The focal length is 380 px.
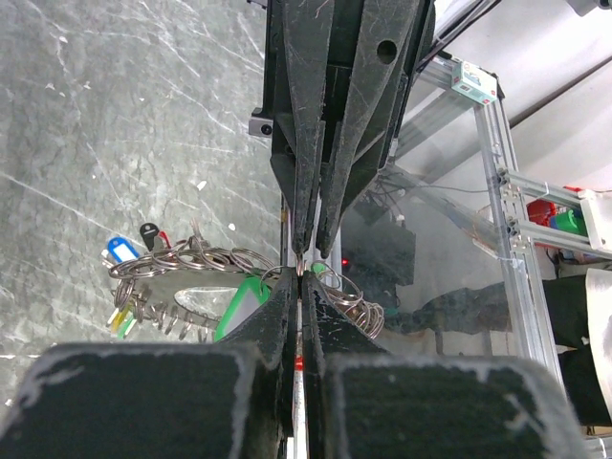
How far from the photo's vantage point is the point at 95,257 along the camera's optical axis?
17.07 inches

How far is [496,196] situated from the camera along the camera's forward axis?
826 millimetres

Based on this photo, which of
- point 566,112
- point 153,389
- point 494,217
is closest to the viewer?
point 153,389

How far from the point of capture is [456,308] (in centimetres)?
72.1

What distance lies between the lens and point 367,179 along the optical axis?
6.20 inches

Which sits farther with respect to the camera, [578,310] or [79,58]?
[578,310]

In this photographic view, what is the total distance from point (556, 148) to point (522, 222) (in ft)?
3.02

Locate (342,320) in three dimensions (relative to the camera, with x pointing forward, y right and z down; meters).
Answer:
(0.095, 0.010, 0.023)

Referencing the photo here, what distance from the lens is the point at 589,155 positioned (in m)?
1.48

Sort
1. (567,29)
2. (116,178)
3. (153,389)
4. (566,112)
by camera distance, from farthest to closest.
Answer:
(566,112), (567,29), (116,178), (153,389)

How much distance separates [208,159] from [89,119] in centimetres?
15.7

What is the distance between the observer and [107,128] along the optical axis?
48.5 centimetres

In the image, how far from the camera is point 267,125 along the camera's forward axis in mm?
198

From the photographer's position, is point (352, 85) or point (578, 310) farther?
point (578, 310)

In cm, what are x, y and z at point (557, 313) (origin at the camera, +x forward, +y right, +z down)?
(93.6, 63.7, 20.5)

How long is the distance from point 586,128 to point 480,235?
2.967ft

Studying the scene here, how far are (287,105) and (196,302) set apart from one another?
37.1 cm

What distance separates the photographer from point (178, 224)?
0.49 metres

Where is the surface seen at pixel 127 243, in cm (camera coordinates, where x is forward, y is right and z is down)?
(45.1, -21.5, 1.4)

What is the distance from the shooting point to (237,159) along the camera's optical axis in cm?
55.6

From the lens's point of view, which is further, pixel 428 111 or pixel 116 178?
pixel 428 111

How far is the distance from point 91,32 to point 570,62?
1226mm

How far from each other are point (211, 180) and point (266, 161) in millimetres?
94
